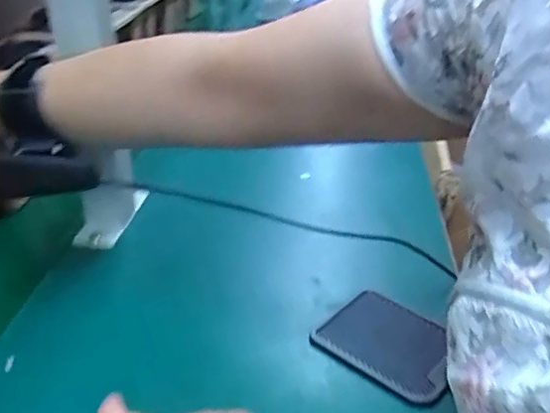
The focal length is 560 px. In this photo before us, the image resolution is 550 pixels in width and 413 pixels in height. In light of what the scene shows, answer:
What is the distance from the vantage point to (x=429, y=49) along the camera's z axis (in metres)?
0.274

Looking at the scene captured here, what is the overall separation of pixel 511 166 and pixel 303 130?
14.8cm

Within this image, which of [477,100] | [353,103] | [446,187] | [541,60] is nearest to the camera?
[541,60]

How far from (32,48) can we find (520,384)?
677 mm

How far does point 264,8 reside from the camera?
49.18 inches

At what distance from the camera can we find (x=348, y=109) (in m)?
0.340

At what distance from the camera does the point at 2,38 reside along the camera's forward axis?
0.703m

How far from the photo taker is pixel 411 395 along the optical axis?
0.366m

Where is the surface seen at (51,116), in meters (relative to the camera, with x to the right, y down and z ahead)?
(-0.160, -0.064, 0.397)

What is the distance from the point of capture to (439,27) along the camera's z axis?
0.873 feet

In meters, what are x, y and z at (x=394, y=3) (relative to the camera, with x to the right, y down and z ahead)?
(0.060, -0.102, 0.281)

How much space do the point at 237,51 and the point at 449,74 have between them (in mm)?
140

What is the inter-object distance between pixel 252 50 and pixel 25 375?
273 mm

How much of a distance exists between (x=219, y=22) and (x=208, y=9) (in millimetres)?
111

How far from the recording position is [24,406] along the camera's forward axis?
37.2cm

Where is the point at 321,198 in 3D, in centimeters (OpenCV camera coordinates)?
(5.4, -1.0, 64.9)

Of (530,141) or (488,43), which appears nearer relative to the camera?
(530,141)

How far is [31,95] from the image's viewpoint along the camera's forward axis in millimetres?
391

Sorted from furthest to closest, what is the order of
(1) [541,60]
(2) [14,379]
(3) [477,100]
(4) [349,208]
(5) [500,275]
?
(4) [349,208] > (2) [14,379] > (3) [477,100] > (5) [500,275] > (1) [541,60]

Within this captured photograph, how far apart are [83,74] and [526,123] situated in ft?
0.963

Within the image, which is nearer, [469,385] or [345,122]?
[469,385]

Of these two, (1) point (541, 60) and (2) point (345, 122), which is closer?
(1) point (541, 60)

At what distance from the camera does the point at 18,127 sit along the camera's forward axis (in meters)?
0.398
